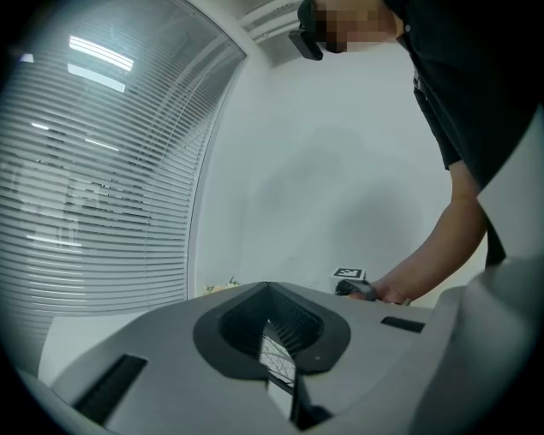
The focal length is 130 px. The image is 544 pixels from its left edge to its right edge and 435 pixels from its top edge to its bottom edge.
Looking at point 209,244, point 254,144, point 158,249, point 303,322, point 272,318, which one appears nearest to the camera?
point 303,322

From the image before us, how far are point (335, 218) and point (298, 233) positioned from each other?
0.17 meters

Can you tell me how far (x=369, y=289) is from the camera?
16.2 centimetres

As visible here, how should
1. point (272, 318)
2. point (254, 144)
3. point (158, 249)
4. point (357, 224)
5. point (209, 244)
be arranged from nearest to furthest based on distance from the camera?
point (272, 318) < point (158, 249) < point (357, 224) < point (209, 244) < point (254, 144)

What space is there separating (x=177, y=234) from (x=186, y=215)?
0.08 meters

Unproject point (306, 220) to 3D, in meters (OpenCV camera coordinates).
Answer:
(0.154, 0.014, 0.569)

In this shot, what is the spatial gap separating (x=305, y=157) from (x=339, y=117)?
28.1cm

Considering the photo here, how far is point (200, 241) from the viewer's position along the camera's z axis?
1.702 feet

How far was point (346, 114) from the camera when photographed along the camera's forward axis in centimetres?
49.3

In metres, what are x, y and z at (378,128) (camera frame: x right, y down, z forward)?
(0.478, -0.401, 0.417)

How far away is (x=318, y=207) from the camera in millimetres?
545

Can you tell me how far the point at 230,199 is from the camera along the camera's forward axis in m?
0.66

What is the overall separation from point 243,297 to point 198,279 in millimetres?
569

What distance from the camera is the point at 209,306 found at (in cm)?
6.2

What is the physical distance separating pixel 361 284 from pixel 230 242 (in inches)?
24.30

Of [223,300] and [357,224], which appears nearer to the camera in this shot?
[223,300]

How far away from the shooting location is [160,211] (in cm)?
36.8

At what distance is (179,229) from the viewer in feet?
1.42

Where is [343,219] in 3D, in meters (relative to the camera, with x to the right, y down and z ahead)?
(0.289, 0.008, 0.488)

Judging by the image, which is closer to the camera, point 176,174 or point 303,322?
point 303,322

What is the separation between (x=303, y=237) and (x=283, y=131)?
0.61 m

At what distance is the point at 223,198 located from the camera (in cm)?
61.6

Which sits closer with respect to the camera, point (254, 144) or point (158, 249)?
point (158, 249)
